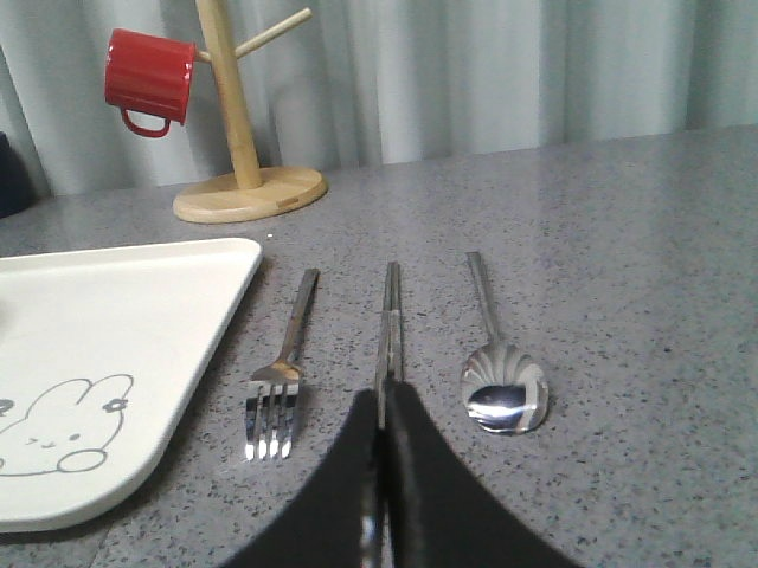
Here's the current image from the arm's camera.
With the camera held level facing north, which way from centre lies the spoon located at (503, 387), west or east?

East

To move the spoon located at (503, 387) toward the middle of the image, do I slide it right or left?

Left

